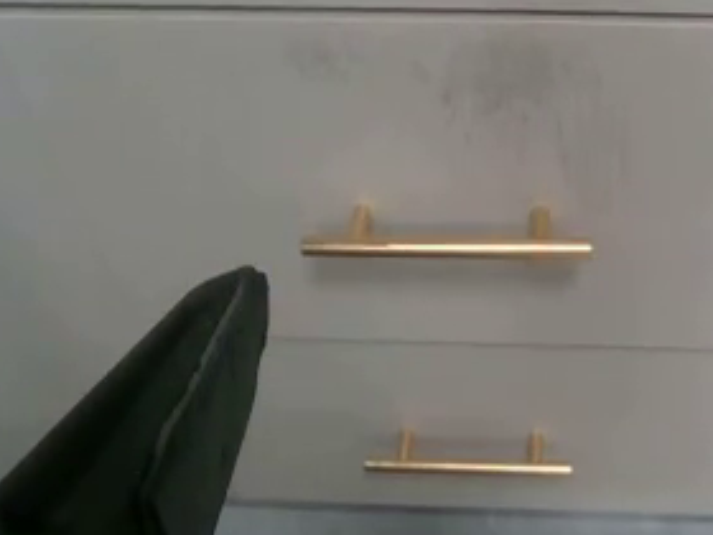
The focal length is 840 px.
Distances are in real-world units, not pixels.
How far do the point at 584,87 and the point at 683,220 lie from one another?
4.28 inches

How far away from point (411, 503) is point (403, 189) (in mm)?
390

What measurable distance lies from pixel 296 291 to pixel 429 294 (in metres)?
0.085

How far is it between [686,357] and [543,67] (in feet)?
0.832

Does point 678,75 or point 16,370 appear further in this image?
point 16,370

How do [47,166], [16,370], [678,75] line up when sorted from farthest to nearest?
[16,370]
[47,166]
[678,75]

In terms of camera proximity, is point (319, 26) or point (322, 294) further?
point (322, 294)

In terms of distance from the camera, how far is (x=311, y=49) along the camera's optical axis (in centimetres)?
41.0

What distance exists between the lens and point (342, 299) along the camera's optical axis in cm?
54.7

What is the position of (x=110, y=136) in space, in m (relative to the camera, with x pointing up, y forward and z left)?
(0.069, 0.475, 0.126)

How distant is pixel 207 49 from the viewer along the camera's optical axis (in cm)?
42.2

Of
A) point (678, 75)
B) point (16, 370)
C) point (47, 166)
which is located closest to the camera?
point (678, 75)

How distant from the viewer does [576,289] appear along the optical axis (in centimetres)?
50.2

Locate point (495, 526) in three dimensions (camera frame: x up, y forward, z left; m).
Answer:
(-0.243, 0.761, -0.129)

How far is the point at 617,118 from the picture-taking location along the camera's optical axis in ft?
1.341

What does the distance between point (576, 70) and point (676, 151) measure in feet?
0.244

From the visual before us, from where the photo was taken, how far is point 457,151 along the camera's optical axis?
442 mm

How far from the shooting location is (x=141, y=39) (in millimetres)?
424

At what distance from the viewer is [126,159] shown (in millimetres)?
486

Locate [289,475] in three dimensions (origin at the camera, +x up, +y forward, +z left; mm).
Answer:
(-184, 753, 58)

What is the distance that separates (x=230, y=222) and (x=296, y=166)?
0.064 m

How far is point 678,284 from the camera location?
486 millimetres
